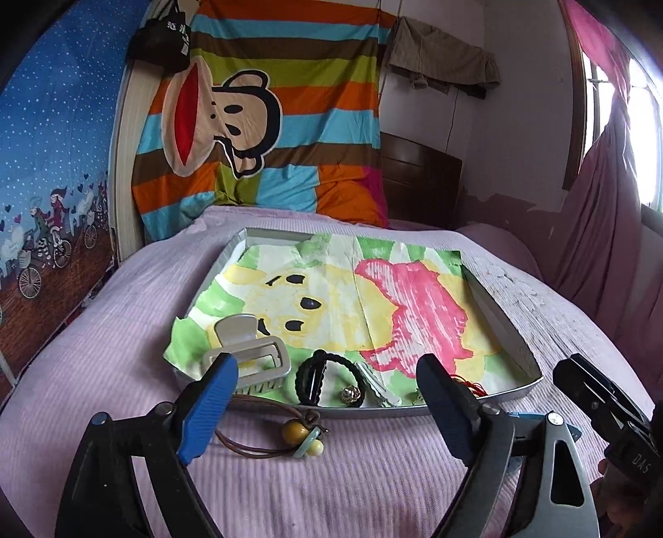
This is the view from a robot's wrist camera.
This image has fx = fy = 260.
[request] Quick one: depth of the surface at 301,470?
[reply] 131 millimetres
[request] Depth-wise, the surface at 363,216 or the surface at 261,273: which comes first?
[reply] the surface at 261,273
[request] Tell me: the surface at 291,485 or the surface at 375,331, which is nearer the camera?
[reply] the surface at 291,485
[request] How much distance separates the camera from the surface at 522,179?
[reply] 981 millimetres
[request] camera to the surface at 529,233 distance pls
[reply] 954 millimetres
